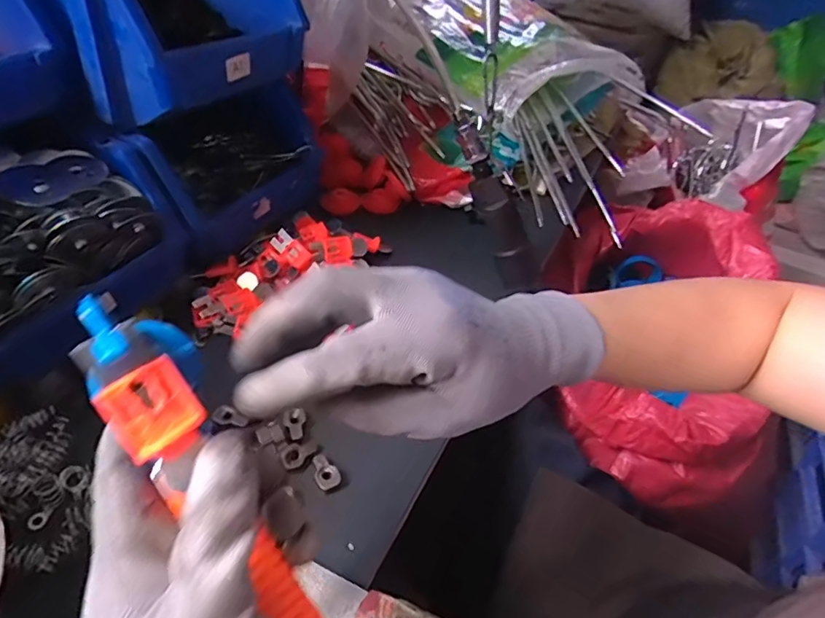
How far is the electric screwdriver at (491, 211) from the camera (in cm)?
52.1
